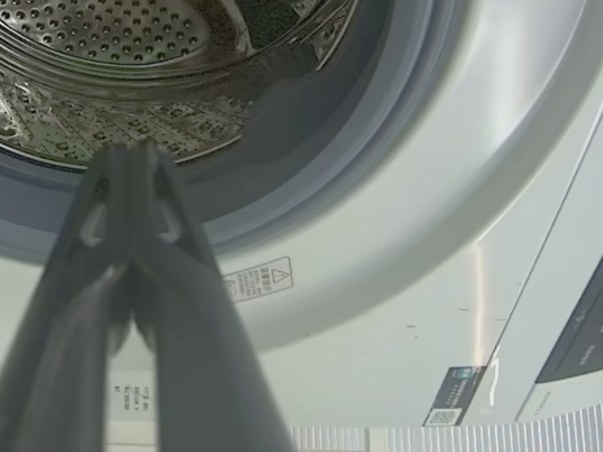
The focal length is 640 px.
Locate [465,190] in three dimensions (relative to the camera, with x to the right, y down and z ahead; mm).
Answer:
(87, -20, 381)

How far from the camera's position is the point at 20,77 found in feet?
2.125

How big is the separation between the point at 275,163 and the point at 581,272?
190mm

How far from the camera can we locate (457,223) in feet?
1.278

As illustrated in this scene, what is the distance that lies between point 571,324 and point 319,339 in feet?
0.520

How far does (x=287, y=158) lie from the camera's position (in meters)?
0.377

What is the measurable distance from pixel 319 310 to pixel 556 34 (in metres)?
0.204

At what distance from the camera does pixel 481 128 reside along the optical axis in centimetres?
35.8

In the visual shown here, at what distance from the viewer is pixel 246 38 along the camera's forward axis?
712 millimetres

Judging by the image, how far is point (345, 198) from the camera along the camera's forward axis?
1.246 feet

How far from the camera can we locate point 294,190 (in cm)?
36.9

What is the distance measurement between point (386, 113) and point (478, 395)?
0.783ft

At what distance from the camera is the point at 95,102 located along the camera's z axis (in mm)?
682

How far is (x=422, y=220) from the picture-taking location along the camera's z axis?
393 mm

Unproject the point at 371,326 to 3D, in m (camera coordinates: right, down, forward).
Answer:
(0.040, 0.060, 0.425)

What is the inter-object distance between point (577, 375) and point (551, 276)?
0.384 ft

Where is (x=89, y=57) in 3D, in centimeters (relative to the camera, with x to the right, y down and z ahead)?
(-23.8, -18.9, 69.1)
